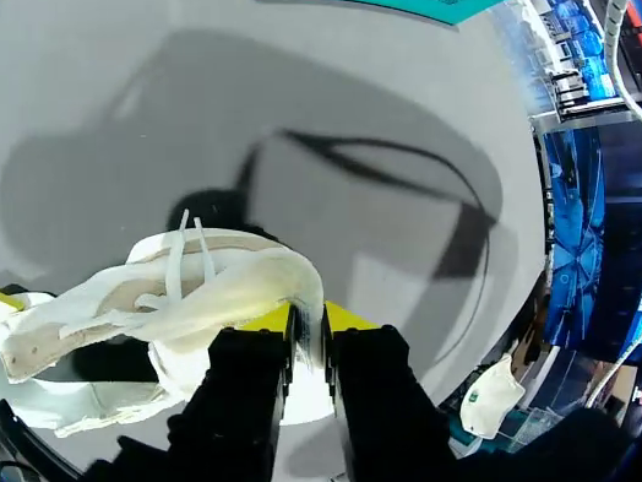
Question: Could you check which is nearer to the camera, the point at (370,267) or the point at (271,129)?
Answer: the point at (271,129)

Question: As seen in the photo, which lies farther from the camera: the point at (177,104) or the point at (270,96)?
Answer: the point at (270,96)

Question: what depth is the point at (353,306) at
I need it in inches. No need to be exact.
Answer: 10 inches

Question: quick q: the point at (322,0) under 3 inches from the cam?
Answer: no

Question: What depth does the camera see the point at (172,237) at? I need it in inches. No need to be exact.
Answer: 6 inches

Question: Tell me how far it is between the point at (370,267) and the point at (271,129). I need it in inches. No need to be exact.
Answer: 6 inches

